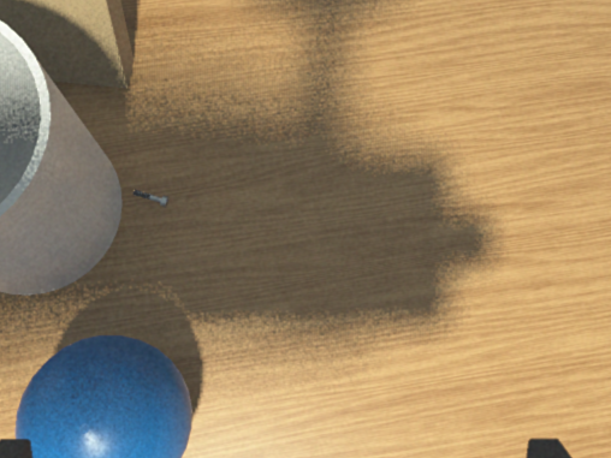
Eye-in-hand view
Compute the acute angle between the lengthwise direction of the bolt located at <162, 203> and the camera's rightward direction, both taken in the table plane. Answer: approx. 16 degrees
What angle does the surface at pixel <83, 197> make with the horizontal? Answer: approx. 90 degrees
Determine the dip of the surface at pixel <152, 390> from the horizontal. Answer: approx. 49 degrees
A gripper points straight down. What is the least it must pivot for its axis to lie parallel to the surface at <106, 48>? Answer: approx. 15 degrees
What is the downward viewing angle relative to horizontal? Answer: approx. 77 degrees
